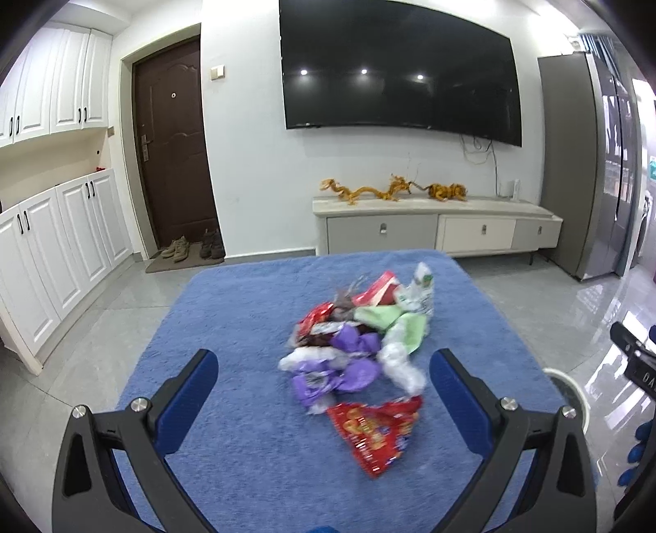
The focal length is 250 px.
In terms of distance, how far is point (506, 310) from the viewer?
1038 millimetres

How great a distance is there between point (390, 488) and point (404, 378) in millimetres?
116

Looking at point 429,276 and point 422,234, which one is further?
point 422,234

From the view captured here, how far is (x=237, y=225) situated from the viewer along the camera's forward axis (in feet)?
4.777

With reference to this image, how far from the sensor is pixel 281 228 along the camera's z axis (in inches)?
58.46

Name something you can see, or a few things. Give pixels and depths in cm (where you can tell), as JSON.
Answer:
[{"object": "purple wrappers", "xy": [340, 373], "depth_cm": 25.9}, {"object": "white printed pouch", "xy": [418, 289], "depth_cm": 30.4}, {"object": "red snack packet", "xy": [375, 430], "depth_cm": 20.2}, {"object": "clear crumpled bag", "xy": [399, 363]}]

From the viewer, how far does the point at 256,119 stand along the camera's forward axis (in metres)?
1.152

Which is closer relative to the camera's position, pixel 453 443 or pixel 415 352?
pixel 453 443

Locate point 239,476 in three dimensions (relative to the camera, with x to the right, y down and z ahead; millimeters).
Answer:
(-81, 190, 173)

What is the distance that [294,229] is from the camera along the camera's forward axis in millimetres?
1492

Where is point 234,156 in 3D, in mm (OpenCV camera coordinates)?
(-509, -683, 1247)

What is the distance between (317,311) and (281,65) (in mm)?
1371

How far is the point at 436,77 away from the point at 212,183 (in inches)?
57.50

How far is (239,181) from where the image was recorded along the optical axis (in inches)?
52.12

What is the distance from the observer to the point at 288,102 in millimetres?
1055

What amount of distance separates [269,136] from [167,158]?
1.188 meters

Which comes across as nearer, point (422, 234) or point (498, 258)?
point (422, 234)

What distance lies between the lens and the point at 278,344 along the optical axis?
338 millimetres
